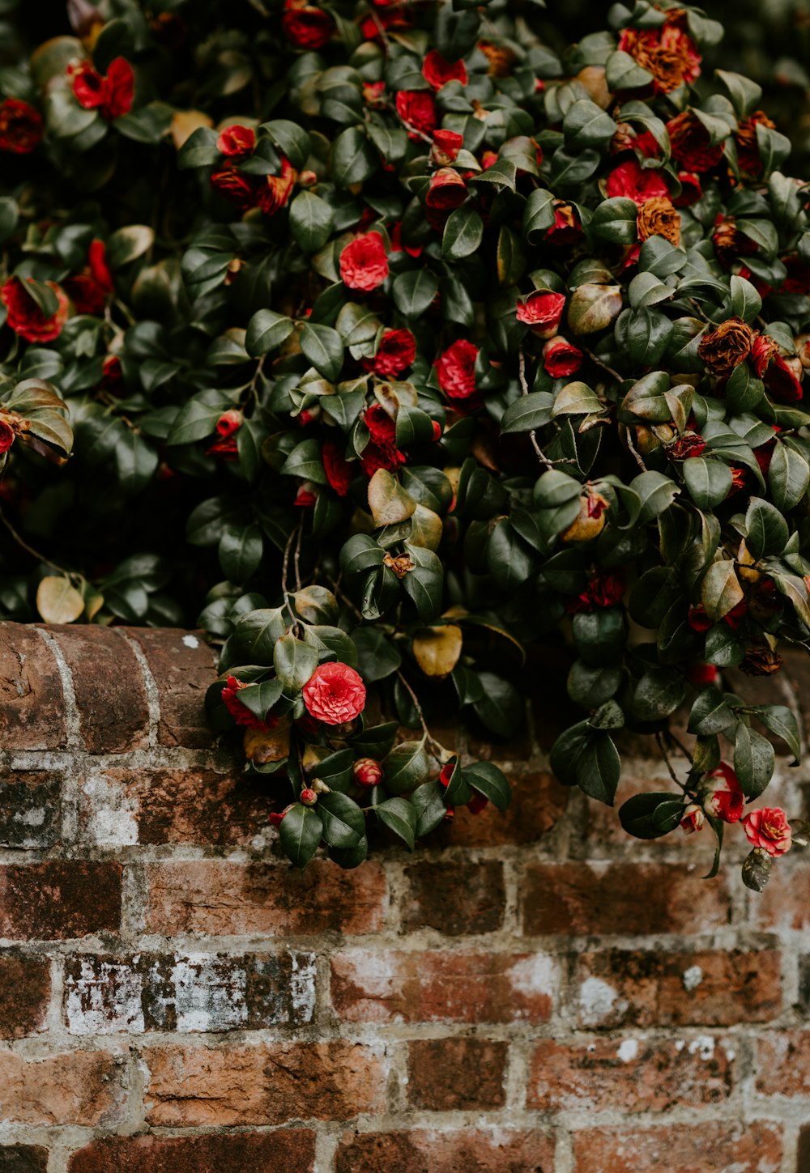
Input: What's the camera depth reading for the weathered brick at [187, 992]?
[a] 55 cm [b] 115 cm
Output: b
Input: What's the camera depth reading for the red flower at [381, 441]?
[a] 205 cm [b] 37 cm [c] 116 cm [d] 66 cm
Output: c
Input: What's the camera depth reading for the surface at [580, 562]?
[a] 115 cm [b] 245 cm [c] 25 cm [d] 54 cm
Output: a
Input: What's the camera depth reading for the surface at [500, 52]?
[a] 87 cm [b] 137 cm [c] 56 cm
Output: b
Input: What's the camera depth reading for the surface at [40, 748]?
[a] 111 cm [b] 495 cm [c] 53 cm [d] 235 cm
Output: a
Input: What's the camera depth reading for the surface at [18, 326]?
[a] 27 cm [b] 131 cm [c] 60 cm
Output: b
